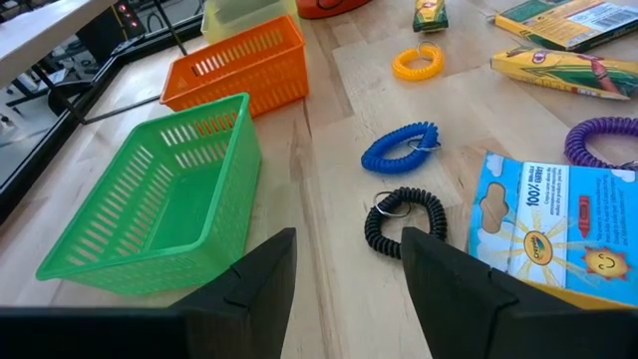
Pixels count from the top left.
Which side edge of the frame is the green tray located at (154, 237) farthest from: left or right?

Right.

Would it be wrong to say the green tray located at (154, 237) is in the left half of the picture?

No.

